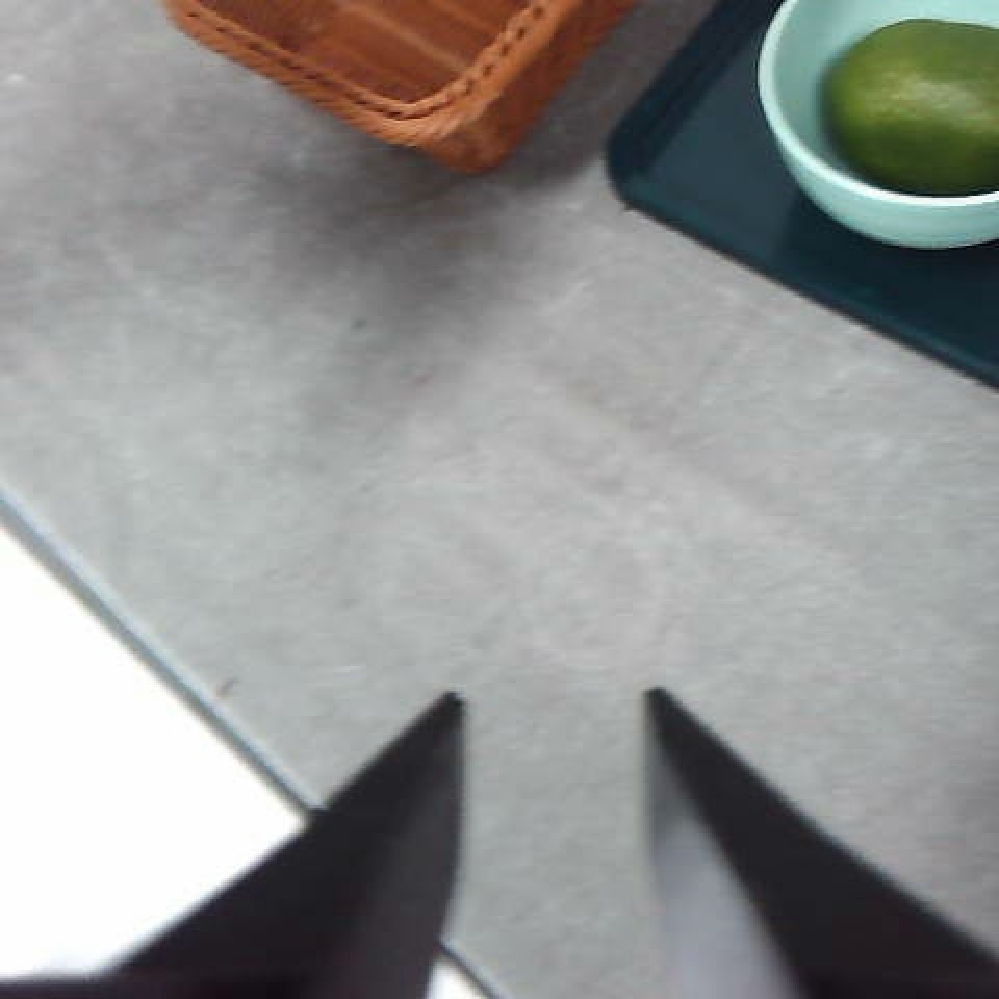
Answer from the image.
[request] Going by the picture from the wrist, should the gripper shift up or shift down to point at the avocado at column 956, row 105?
[reply] up
[request] fingertips—the teal bowl at column 812, row 159 distance?
[reply] 0.240m
[request] Align with the avocado at column 956, row 105: left or right?
[reply] right
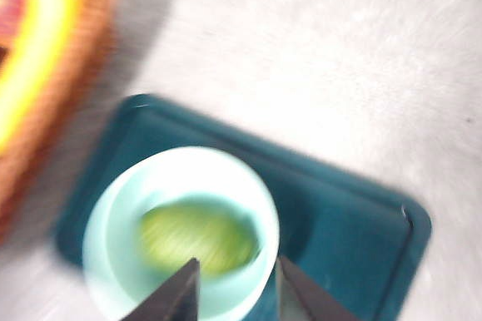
[request] fingertips—the avocado distance?
[reply] 0.118m
[request] Align with the tray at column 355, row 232: left or right?
[reply] right
